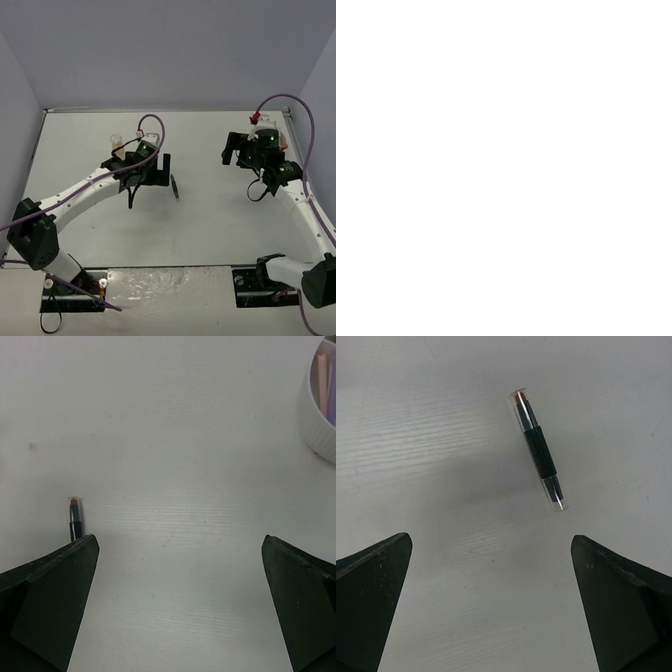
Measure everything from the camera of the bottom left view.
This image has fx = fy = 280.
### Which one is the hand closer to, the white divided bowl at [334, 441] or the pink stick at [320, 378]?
the white divided bowl

